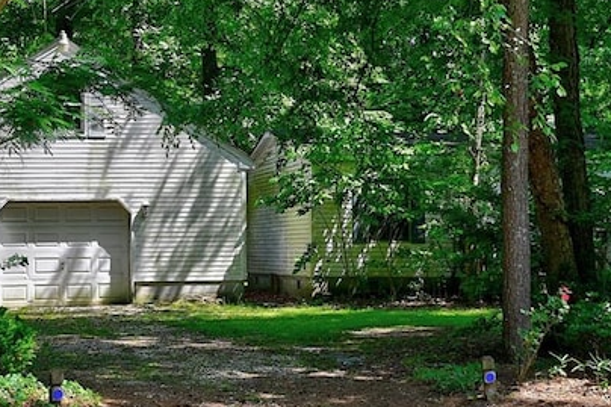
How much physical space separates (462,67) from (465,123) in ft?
13.7

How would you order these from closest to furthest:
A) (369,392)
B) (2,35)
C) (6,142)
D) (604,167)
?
(6,142) → (369,392) → (604,167) → (2,35)

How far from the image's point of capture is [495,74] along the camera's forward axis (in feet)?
37.1

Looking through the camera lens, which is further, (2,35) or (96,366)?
(2,35)

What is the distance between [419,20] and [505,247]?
275 centimetres

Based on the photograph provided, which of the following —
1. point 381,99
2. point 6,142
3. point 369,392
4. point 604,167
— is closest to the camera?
point 6,142

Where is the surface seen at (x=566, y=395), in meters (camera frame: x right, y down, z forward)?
(2.28, 1.68, 9.19)

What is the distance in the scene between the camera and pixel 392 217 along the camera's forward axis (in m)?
20.8

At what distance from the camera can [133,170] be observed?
20.6 metres

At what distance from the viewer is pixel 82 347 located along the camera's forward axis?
1321 cm

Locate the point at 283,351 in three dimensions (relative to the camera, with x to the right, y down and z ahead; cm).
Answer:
(-28, 185, 1296)

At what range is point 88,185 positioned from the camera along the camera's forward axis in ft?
66.6

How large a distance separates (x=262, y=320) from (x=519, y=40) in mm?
9191

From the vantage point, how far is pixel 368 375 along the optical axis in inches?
426

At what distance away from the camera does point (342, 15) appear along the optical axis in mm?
12030

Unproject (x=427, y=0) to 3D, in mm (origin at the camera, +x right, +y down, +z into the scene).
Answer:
(1243, -2069, 10468)

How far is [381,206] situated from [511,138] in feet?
30.1

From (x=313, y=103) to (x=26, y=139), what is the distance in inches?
201

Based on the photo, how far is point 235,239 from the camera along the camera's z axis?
69.6 feet

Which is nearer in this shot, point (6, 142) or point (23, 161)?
point (6, 142)

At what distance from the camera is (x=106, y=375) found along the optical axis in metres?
10.6

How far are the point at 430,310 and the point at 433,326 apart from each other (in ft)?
10.1
